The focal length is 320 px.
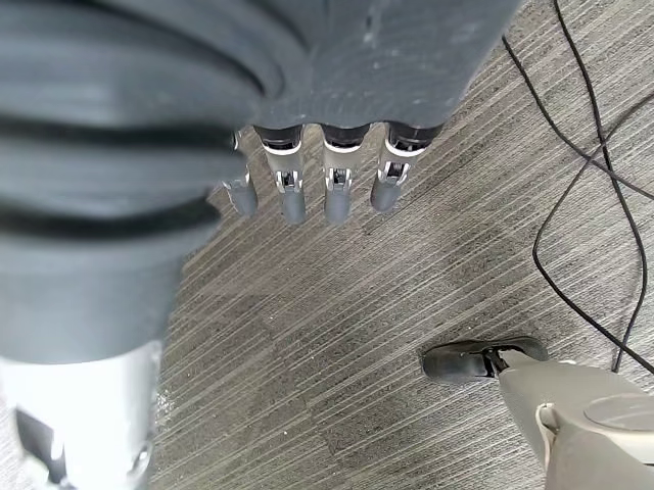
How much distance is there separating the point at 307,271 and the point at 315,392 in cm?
24.5

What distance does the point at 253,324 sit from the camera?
708mm

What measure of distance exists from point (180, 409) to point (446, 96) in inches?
34.11

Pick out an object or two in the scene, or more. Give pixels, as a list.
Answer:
- ribbed cover (113,153)

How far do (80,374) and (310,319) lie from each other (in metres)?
0.615

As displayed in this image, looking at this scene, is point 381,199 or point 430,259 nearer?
point 381,199

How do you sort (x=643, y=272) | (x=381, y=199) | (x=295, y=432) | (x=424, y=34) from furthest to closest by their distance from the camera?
(x=295, y=432)
(x=643, y=272)
(x=381, y=199)
(x=424, y=34)

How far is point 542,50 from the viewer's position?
529 mm

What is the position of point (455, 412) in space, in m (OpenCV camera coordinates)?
(0.246, 0.258, 0.557)

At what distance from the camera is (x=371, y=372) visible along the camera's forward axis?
0.611 metres

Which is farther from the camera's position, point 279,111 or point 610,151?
point 610,151

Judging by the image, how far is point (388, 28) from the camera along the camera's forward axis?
6.3 centimetres

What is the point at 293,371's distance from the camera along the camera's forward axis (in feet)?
2.198

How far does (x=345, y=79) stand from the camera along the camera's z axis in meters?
0.076

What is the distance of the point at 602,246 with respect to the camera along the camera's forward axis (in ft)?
1.595

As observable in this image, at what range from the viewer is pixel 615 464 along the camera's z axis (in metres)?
0.188

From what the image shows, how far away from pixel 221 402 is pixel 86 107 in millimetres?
791

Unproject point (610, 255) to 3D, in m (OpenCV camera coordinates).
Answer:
(0.447, -0.011, 0.482)
